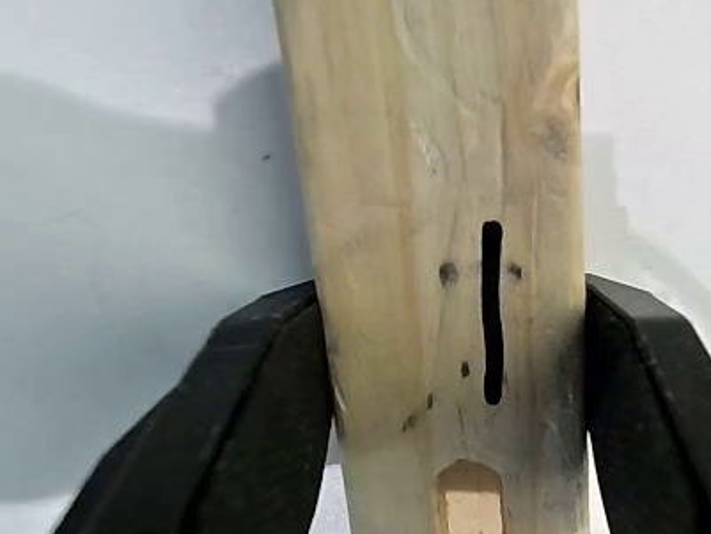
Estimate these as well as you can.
the spot at [360, 102] distance from lens:
7.6cm
the spot at [105, 160] distance from lens:
10.2cm
the spot at [43, 93] distance from lens:
10.0cm
the spot at [116, 268] distance from lens:
10.6cm
the spot at [249, 233] distance from lens:
10.3cm
